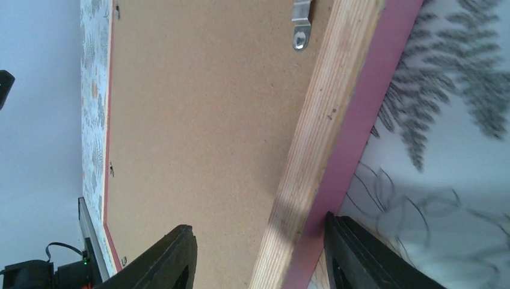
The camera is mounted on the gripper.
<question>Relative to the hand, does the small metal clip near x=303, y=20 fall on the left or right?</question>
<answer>right</answer>
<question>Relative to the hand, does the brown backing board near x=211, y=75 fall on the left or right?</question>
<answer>left</answer>
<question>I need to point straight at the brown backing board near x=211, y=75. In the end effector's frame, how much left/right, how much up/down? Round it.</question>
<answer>left 0.03 meters, up 0.04 meters</answer>
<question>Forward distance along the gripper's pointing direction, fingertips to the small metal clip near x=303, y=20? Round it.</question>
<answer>0.04 meters</answer>
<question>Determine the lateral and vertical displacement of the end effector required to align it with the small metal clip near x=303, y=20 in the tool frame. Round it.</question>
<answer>right 0.02 meters, up 0.07 meters</answer>
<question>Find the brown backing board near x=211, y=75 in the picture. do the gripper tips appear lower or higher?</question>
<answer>lower</answer>
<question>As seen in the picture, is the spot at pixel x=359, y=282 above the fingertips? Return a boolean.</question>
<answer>false</answer>
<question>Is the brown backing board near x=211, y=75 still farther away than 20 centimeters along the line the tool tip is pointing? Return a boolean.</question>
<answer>false</answer>
